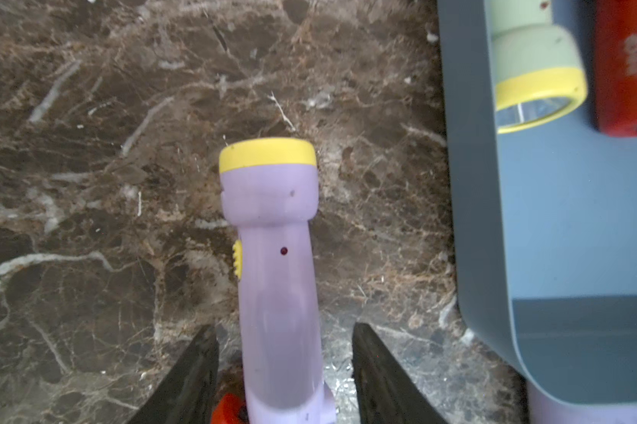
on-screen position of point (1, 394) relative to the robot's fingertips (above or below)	below
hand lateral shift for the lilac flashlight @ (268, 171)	0.006 m to the left
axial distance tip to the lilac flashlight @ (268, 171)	0.029 m
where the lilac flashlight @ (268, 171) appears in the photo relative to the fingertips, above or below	above
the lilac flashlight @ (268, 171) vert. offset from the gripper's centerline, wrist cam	0.051 m up
